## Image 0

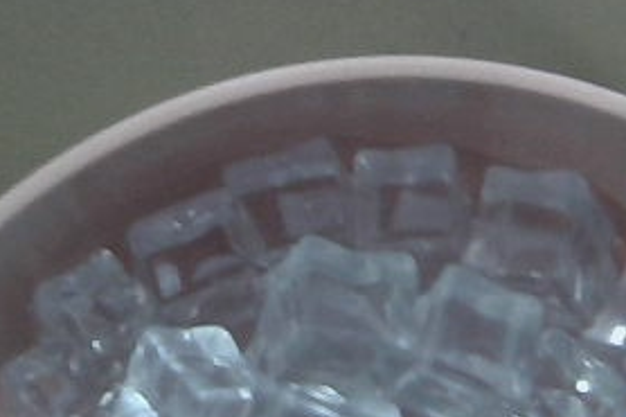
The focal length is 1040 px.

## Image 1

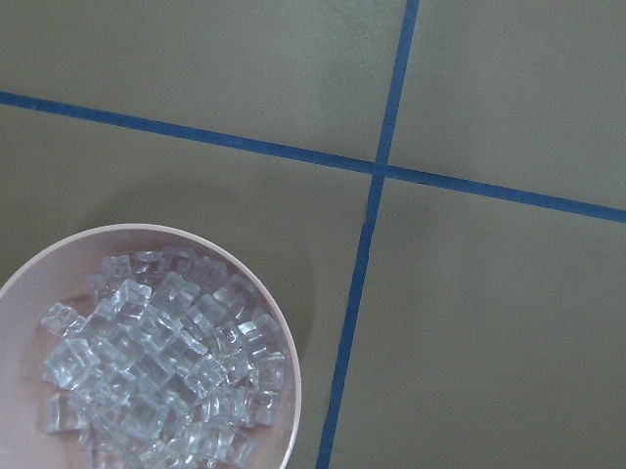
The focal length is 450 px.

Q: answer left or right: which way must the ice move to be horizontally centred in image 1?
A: right
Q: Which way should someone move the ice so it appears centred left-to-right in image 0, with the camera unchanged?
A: left
